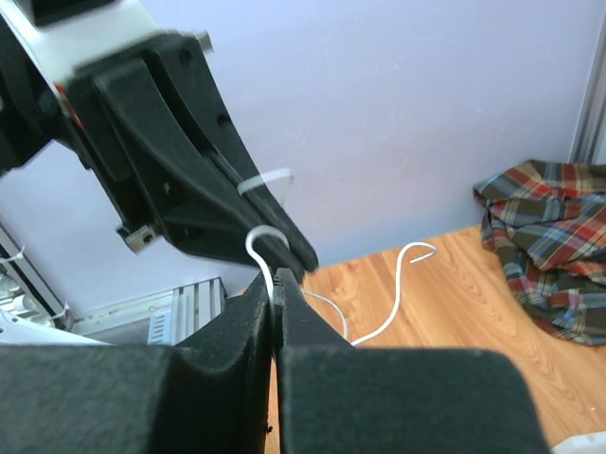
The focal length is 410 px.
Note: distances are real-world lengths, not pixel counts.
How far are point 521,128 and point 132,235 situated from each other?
0.73 meters

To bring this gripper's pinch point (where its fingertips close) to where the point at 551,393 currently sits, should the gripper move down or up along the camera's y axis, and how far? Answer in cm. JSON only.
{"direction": "down", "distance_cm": 18.7}

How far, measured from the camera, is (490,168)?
0.77m

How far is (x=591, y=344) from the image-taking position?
54.3cm

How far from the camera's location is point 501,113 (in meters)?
0.71

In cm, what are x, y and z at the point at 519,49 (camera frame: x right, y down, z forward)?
(34.2, -28.1, 64.6)

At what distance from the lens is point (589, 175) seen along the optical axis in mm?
724

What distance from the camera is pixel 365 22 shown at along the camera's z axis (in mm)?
577

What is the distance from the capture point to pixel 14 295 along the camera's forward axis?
32.34 inches

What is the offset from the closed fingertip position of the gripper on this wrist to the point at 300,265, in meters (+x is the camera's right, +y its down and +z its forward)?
(0.008, -0.001, 0.042)

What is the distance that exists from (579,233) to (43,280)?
88.4cm

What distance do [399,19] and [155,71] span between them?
51.1 cm

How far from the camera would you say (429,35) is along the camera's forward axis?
1.987 ft

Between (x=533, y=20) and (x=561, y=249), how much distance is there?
35.2cm

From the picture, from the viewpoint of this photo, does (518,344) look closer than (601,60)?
Yes

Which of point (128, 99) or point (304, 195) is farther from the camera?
point (304, 195)

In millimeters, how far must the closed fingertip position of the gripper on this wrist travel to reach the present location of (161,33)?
123

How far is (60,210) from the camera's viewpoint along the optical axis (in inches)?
25.09

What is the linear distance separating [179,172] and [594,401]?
558 mm

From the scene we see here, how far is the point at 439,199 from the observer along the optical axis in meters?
0.78

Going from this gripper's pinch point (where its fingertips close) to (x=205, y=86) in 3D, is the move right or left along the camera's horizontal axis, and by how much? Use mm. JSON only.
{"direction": "left", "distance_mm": 35}

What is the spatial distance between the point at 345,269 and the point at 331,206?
11.6 cm

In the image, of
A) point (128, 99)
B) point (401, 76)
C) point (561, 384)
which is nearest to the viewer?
point (128, 99)

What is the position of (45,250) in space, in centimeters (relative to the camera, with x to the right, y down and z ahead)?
(-43.2, 3.9, 67.0)

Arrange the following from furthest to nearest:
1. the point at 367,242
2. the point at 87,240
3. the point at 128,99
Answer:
the point at 367,242 → the point at 87,240 → the point at 128,99

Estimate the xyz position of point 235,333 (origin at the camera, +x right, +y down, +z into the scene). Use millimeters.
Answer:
(-14, 22, 86)

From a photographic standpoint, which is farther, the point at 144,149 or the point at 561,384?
the point at 561,384
